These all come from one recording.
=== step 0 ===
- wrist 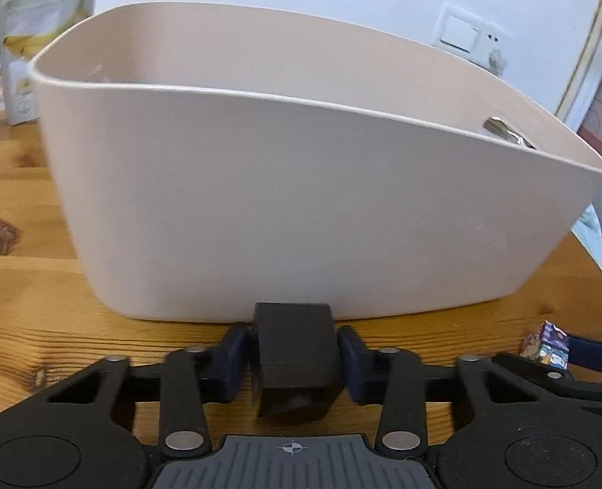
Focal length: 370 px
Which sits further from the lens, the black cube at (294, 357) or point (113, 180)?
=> the black cube at (294, 357)
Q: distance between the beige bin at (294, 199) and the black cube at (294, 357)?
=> 5.6 cm
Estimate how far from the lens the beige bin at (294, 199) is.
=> 10.8 cm
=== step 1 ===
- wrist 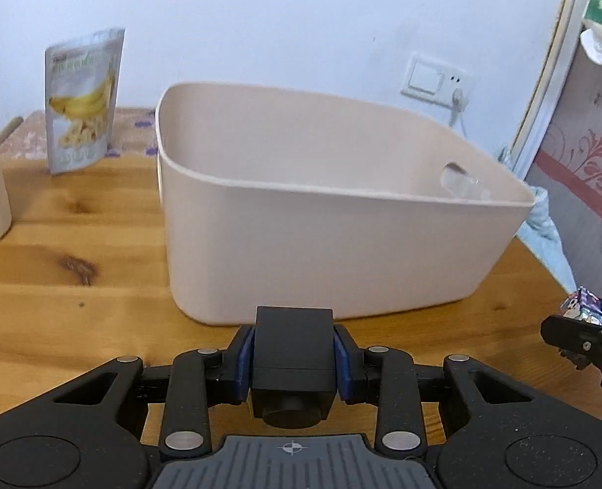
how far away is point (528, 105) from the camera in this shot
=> 76.4 cm
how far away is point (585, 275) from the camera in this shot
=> 66.0 cm
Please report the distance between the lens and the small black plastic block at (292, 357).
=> 12.5 cm
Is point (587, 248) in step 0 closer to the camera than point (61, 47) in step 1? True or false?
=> false
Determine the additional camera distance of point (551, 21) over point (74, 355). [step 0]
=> 37.2 cm
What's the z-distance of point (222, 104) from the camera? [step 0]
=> 7.9 cm
